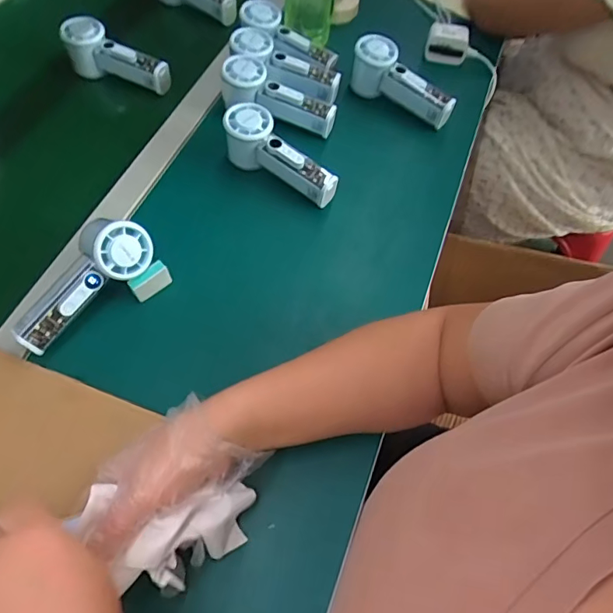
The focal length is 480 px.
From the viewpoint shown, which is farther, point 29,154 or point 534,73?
point 29,154

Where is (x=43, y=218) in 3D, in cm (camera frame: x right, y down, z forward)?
(-75.5, -25.3, 136.9)

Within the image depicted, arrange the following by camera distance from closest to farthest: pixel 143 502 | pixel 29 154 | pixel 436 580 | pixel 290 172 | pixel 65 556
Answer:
pixel 436 580, pixel 65 556, pixel 143 502, pixel 290 172, pixel 29 154

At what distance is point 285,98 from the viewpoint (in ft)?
1.966

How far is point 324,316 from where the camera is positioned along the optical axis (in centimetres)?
66.6

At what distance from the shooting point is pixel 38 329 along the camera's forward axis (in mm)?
445

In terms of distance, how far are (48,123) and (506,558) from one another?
53.22 inches

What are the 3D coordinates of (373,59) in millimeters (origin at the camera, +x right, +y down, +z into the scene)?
(87, -325, 628)

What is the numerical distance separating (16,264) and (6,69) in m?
0.519

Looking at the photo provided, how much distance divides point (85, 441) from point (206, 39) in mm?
697

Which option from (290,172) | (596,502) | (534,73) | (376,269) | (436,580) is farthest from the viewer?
(534,73)

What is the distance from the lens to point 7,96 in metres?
1.143

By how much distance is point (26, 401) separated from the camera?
1.452 ft

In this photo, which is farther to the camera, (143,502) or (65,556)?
(143,502)

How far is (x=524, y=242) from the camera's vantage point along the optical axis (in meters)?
0.988

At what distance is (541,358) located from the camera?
0.942 ft

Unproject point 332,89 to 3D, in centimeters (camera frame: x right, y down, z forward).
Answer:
(3.5, -29.0, 63.9)

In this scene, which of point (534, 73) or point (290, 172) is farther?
point (534, 73)

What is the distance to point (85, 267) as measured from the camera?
0.462 meters

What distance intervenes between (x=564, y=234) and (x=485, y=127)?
0.270 meters

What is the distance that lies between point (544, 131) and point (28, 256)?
4.388 ft

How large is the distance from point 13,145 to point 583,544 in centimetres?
144.9

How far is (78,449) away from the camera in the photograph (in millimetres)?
431
